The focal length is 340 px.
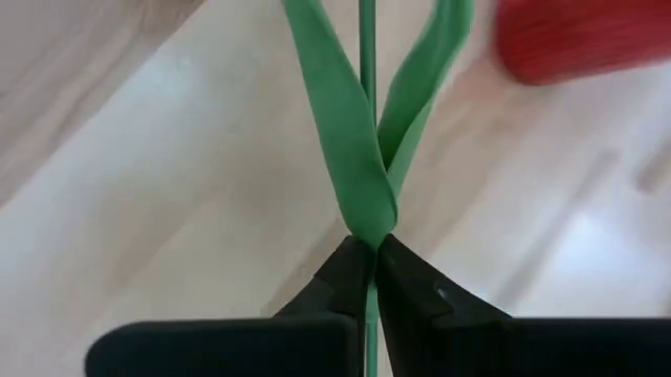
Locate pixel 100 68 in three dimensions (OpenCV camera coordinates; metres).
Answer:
(-0.077, -0.040, 0.109)

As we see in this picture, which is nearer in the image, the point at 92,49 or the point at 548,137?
the point at 92,49

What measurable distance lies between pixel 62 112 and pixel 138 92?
0.077 ft

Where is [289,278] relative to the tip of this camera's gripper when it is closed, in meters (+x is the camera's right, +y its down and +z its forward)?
(-0.030, 0.016, 0.030)

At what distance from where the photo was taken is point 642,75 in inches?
7.21

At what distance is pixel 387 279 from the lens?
83 millimetres

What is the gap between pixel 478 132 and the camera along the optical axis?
156mm

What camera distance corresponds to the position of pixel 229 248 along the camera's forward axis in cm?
13.0

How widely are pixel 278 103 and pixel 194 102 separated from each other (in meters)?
0.029

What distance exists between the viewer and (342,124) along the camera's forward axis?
106mm

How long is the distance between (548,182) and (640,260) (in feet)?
0.318

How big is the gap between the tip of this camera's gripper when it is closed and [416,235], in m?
0.051

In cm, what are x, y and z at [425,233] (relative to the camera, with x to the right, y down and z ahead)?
(3.9, 1.9, 15.5)

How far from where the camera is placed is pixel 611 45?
117mm

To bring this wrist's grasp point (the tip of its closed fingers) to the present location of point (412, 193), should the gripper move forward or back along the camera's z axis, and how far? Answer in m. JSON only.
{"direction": "forward", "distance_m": 0.041}

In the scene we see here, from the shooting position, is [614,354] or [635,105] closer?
[614,354]

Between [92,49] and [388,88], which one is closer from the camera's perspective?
[92,49]

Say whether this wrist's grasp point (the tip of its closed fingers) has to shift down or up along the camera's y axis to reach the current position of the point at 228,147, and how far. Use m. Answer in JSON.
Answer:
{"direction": "up", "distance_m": 0.035}

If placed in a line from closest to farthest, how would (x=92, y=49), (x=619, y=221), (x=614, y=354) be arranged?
(x=614, y=354) → (x=92, y=49) → (x=619, y=221)

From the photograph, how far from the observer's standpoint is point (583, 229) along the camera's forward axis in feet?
0.619

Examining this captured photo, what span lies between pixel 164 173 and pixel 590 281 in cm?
23.1

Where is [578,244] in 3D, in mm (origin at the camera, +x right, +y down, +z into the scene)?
(134, 30, 189)

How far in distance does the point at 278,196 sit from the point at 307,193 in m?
0.012

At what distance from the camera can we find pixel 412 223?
0.153m

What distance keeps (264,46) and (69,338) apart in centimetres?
12.5

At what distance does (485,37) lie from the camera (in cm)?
15.0

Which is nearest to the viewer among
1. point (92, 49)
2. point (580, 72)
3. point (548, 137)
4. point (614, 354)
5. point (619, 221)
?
point (614, 354)
